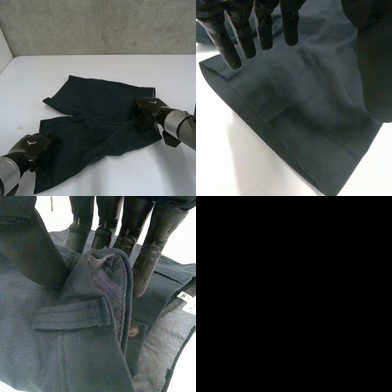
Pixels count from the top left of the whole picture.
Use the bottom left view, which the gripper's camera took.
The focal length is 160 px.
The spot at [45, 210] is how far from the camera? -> 87.4 cm
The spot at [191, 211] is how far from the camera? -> 55.4 cm
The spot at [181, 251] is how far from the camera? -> 52.4 cm
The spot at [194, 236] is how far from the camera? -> 57.8 cm
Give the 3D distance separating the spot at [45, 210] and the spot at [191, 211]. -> 71.2 cm
